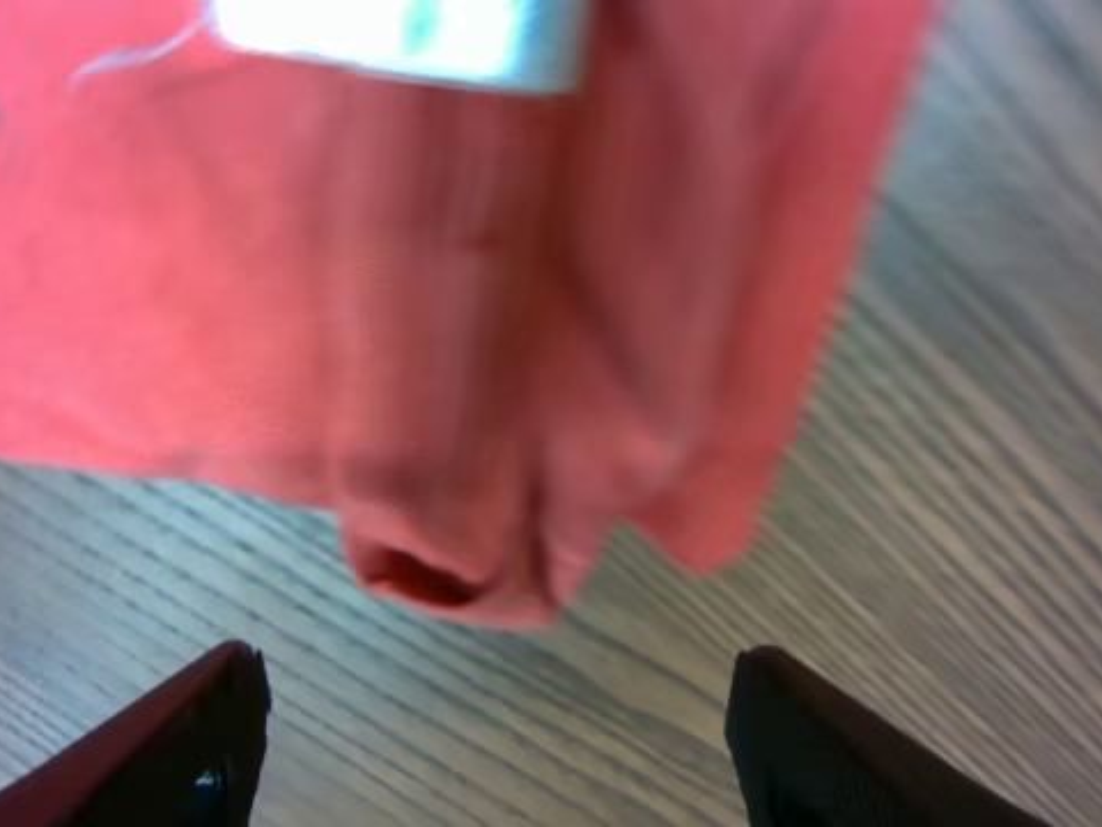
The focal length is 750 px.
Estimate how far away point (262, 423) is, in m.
0.150
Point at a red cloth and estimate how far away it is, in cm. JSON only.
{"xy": [428, 308], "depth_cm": 13.8}
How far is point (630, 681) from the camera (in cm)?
16.8
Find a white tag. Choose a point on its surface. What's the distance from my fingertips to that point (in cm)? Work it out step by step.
Where the fingertips would meet: at (494, 684), depth ≈ 9.5 cm
White tag: at (494, 44), depth ≈ 12.2 cm
Forward = object depth - fingertip depth = 12.2 - 9.5 = 2.7 cm
Right of the fingertips ≈ 0.0 cm
Down from the fingertips ≈ -9.5 cm
Total distance = √(forward² + right² + down²) = √(2.7² + 0.0² + (-9.5)²) = 9.9 cm
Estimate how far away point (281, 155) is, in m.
0.133
